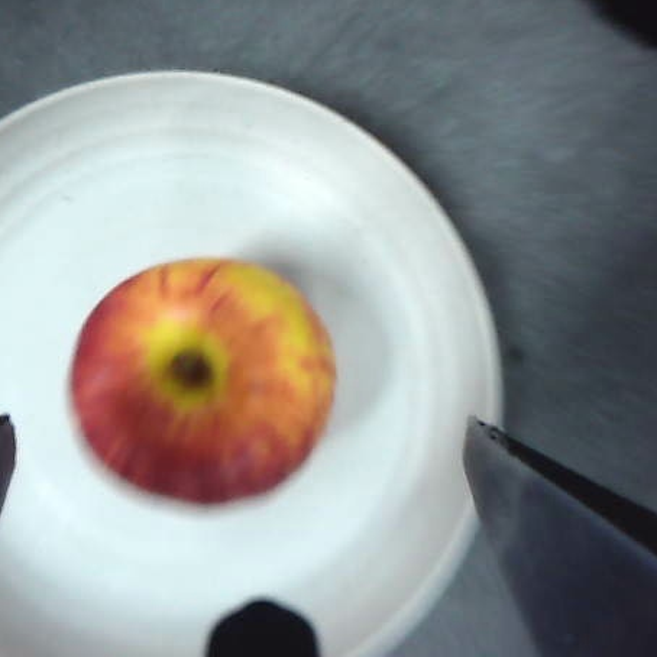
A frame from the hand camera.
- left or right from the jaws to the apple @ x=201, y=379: Left.
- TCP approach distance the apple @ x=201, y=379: 2 centimetres.
